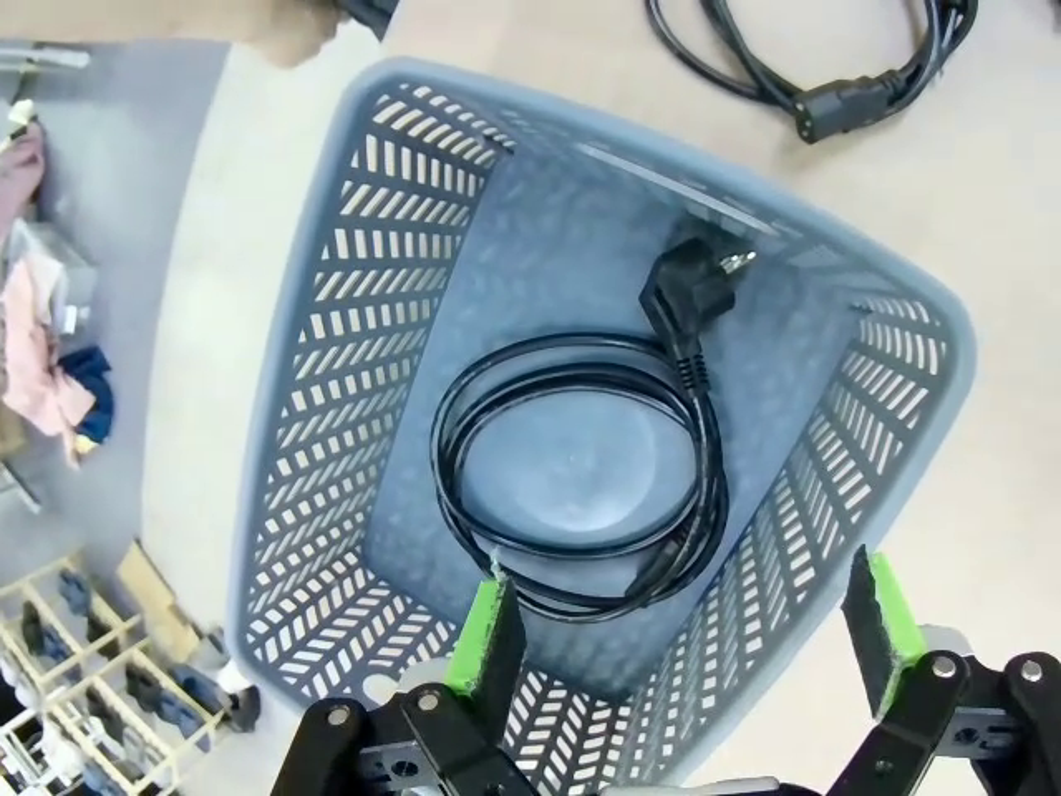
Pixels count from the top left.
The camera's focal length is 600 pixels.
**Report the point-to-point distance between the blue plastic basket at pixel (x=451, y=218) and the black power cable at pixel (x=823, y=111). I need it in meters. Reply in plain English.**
Close to 0.181 m.

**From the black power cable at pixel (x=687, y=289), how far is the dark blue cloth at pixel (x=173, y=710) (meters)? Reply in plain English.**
Close to 2.574 m.

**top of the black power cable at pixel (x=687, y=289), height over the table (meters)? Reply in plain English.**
Its top is 0.039 m up.

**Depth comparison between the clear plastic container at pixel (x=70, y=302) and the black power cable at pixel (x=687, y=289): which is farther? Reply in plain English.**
That would be the clear plastic container.

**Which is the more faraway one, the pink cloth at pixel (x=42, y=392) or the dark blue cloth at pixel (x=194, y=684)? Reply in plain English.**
It's the dark blue cloth.

